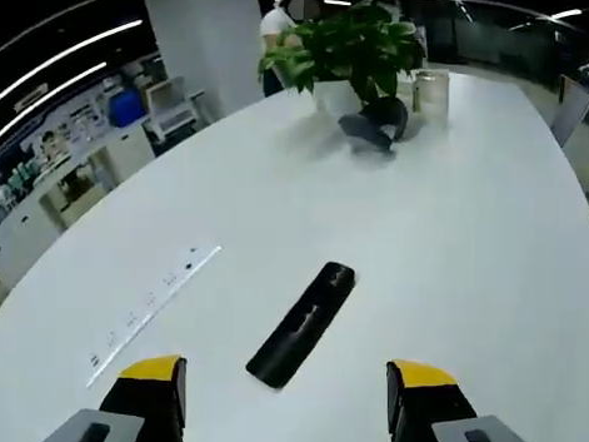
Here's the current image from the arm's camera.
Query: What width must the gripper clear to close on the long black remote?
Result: 3.9 cm.
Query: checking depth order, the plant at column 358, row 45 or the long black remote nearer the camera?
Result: The long black remote.
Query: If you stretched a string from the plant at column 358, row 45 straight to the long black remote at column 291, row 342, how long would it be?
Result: 52.7 cm.
